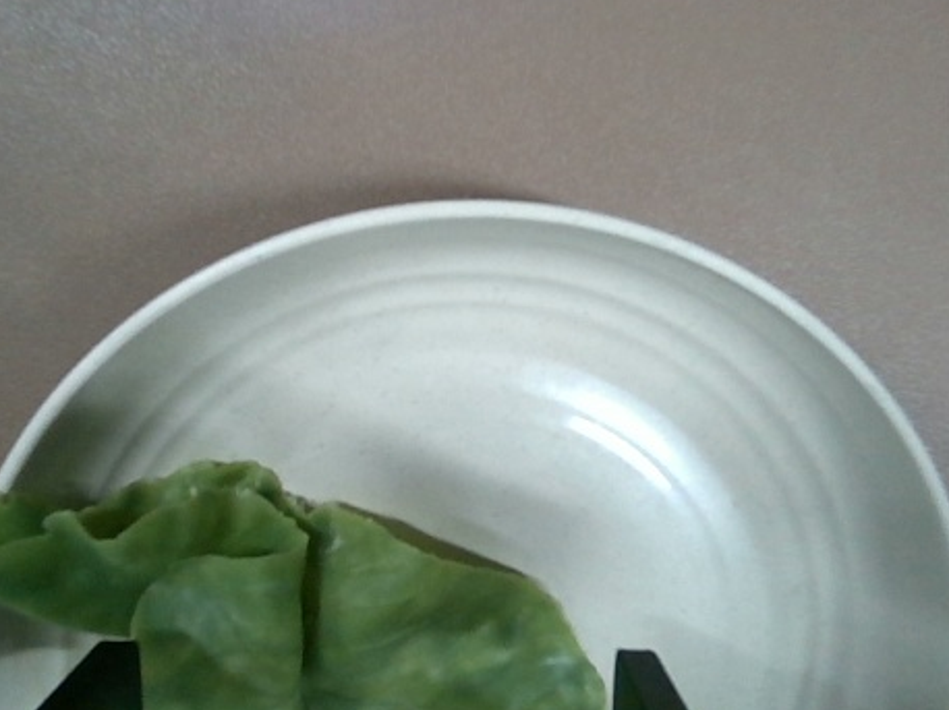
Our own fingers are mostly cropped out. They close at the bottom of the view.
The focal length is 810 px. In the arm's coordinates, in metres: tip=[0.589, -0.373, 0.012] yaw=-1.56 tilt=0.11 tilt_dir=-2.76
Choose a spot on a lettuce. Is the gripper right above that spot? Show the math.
Lettuce: at (322, 673)
Where the gripper would land: (378, 687)
Error right in the image ~ -0.010 m
Error up in the image ~ 0.008 m
Image right, in the arm's axes = (cos(yaw), sin(yaw)) = (cos(-1.56), sin(-1.56)) = (0.011, -1.000)
Image up, in the arm's axes = (-sin(yaw), cos(yaw)) = (1.000, 0.011)
Move = error right * image right + error up * image up = -0.010 * (0.011, -1.000) + 0.008 * (1.000, 0.011) = (0.008, 0.010) m
New position = tip + move = (0.589, -0.373) + (0.008, 0.010) = (0.597, -0.363) m
Distance to move = sqrt(0.008**2 + 0.010**2) = 0.013 m
Lined up (within 0.02 m)? 0.013 < 0.02, so yes
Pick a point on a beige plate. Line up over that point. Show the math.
Beige plate: at (693, 439)
Where the gripper would land: (378, 687)
Error right in the image ~ 0.066 m
Error up in the image ~ 0.048 m
Image right, in the arm's axes = (cos(yaw), sin(yaw)) = (cos(-1.56), sin(-1.56)) = (0.011, -1.000)
Image up, in the arm's axes = (-sin(yaw), cos(yaw)) = (1.000, 0.011)
Move = error right * image right + error up * image up = 0.066 * (0.011, -1.000) + 0.048 * (1.000, 0.011) = (0.049, -0.065) m
New position = tip + move = (0.589, -0.373) + (0.049, -0.065) = (0.638, -0.438) m
Distance to move = sqrt(0.049**2 + (-0.065)**2) = 0.081 m
Lined up to begin with (within 0.02 m)? 0.081 >= 0.02, so no
